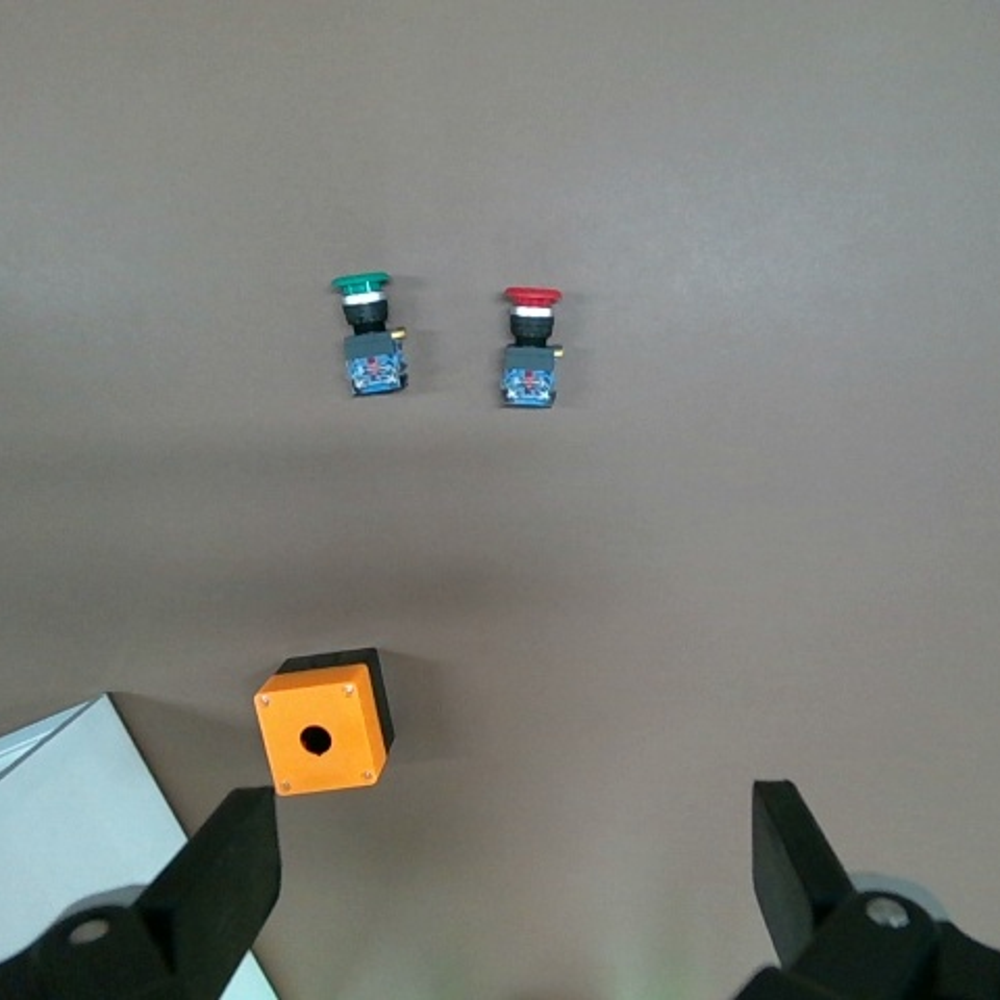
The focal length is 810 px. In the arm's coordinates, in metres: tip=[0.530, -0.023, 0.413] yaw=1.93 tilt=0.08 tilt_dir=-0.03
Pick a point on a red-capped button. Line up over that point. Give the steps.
Red-capped button: pixel (526, 296)
Spot straight below the gripper: (567, 474)
Gap right in the picture ≈ -0.025 m
Gap up in the picture ≈ 0.121 m
Picture right, in the arm's axes = (cos(yaw), sin(yaw)) = (cos(1.93), sin(1.93)) = (-0.352, 0.936)
Picture up, in the arm's axes = (-sin(yaw), cos(yaw)) = (-0.936, -0.352)
Move = gap right × picture right + gap up × picture up = -0.025 × (-0.352, 0.936) + 0.121 × (-0.936, -0.352) = (-0.104, -0.066) m
New position = tip + move = (0.530, -0.023) + (-0.104, -0.066) = (0.426, -0.089) m
Distance to move = √((-0.104)² + (-0.066)²) = 0.123 m
Lined up before the move (within 0.02 m)? 0.123 ≥ 0.02, so no
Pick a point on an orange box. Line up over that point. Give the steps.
Orange box: pixel (321, 709)
Spot straight below the gripper: (567, 474)
Gap right in the picture ≈ -0.168 m
Gap up in the picture ≈ -0.152 m
Picture right, in the arm's axes = (cos(yaw), sin(yaw)) = (cos(1.93), sin(1.93)) = (-0.352, 0.936)
Picture up, in the arm's axes = (-sin(yaw), cos(yaw)) = (-0.936, -0.352)
Move = gap right × picture right + gap up × picture up = -0.168 × (-0.352, 0.936) + (-0.152) × (-0.936, -0.352) = (0.201, -0.104) m
New position = tip + move = (0.530, -0.023) + (0.201, -0.104) = (0.731, -0.127) m
Distance to move = √(0.201² + (-0.104)²) = 0.226 m
Lined up before the move (within 0.02 m)? 0.226 ≥ 0.02, so no
